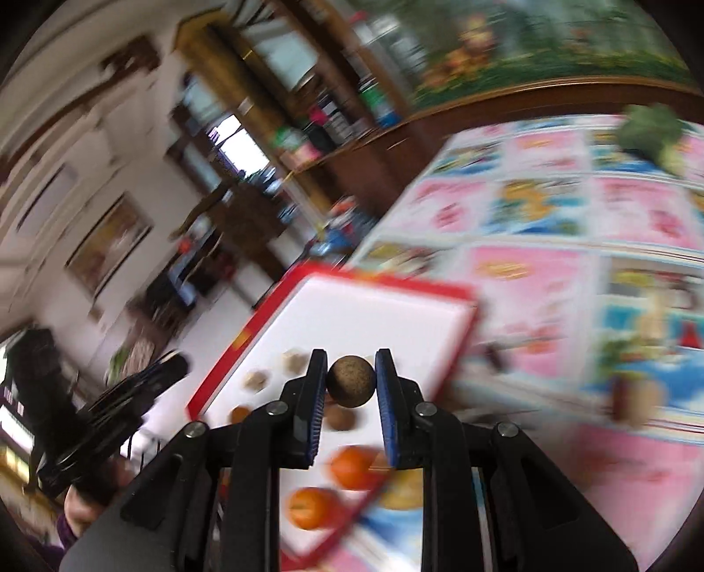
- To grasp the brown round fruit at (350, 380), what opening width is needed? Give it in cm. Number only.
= 2.3
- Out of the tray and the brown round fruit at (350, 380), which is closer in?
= brown round fruit
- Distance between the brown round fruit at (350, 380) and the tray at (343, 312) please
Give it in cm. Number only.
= 18.7
